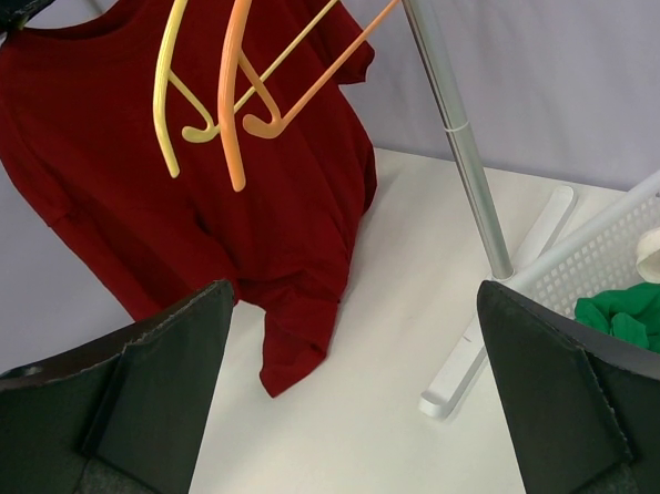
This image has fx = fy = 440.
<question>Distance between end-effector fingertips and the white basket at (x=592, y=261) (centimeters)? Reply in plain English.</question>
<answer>The fingertips are 39.7 cm from the white basket at (x=592, y=261).</answer>
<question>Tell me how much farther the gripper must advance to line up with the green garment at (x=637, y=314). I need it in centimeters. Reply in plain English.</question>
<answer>Around 12.0 cm forward.</answer>
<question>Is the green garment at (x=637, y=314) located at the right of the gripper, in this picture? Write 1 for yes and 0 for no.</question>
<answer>1</answer>
